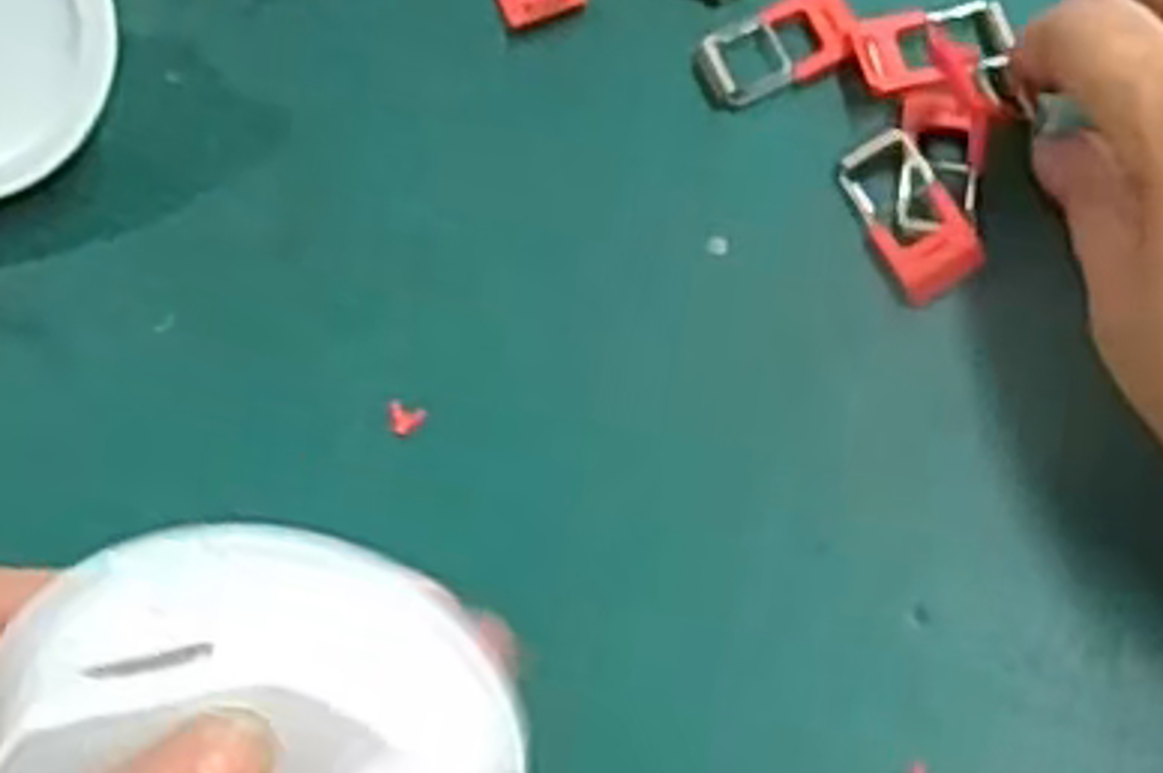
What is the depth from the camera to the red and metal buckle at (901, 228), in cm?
36.0
